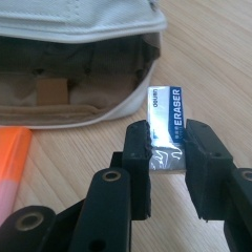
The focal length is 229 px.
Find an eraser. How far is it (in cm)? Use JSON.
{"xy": [166, 128], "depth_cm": 9.2}
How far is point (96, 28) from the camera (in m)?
0.119
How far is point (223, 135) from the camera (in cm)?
16.3
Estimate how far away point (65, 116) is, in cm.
16.8
